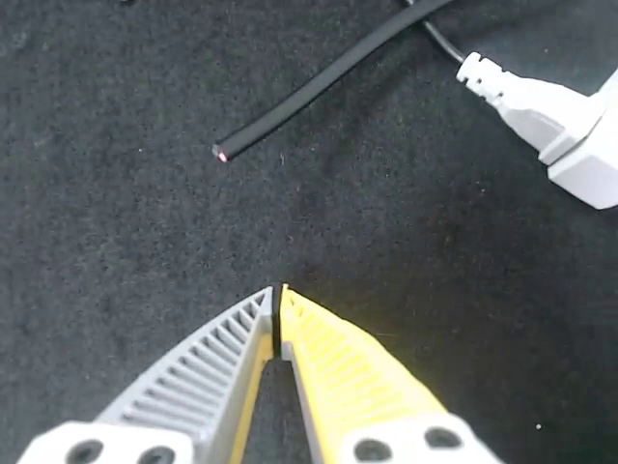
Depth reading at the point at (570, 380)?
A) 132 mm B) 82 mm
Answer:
A) 132 mm
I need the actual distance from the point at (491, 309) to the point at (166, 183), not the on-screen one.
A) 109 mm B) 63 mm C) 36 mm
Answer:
A) 109 mm
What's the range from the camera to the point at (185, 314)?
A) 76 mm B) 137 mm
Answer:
B) 137 mm
